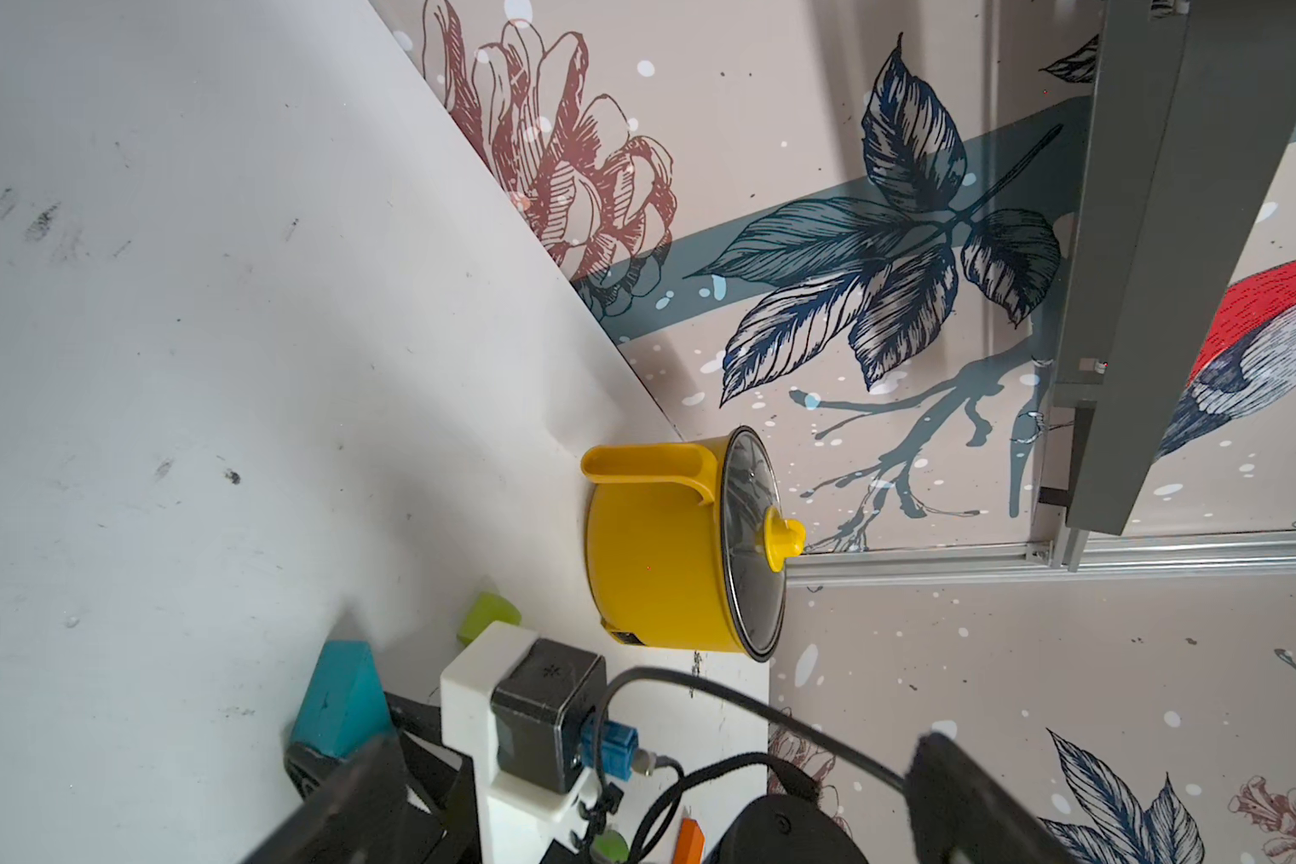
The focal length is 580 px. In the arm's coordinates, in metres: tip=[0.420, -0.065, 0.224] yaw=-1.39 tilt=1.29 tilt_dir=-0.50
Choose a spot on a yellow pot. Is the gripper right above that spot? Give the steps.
Yellow pot: at (688, 538)
Going straight down, the gripper lands at: (40, 722)
Offset right in the image: about 0.281 m
Offset up in the image: about 0.095 m
Image right, in the arm's axes = (cos(yaw), sin(yaw)) = (cos(-1.39), sin(-1.39)) = (0.180, -0.984)
Image up, in the arm's axes = (-sin(yaw), cos(yaw)) = (0.984, 0.180)
Move = offset right * image right + offset up * image up = 0.281 * (0.180, -0.984) + 0.095 * (0.984, 0.180) = (0.144, -0.259) m
Goal = tip + move = (0.420, -0.065) + (0.144, -0.259) = (0.564, -0.324) m
Length of the move = sqrt(0.144^2 + (-0.259)^2) = 0.296 m
Lined up (within 0.02 m)? 0.296 >= 0.02, so no
